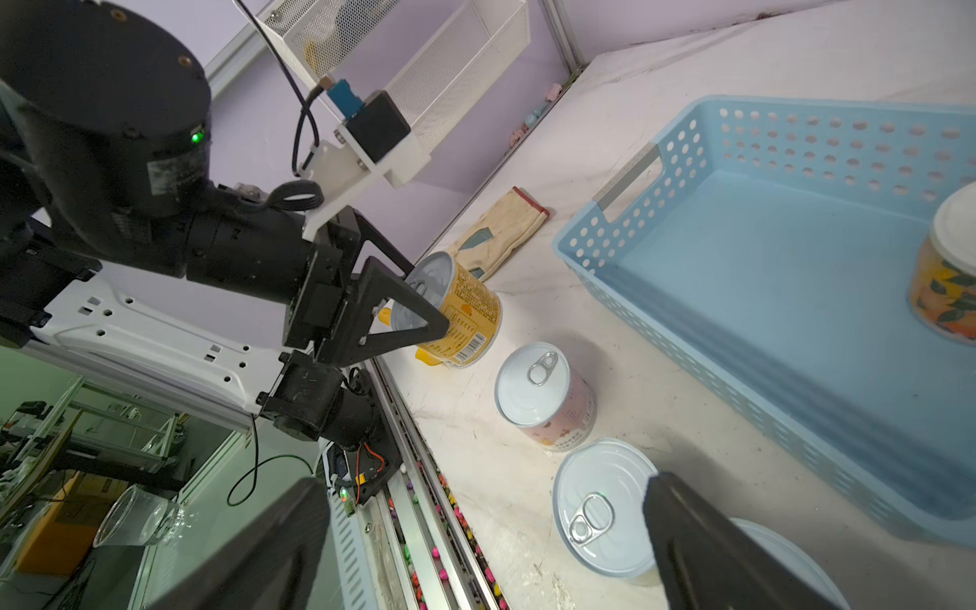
The blue basket at [754, 263] sits 0.306 meters from the camera.
The pink can at [544, 397] lies to the gripper's right.
To be in line with the white-topped can at [605, 473], the fingertips should slide 0.082 meters right.
The depth of the white-topped can at [605, 473] is 0.232 meters.
The left/right displacement of the blue basket at [754, 263] relative to the tool tip is 0.241 meters right.
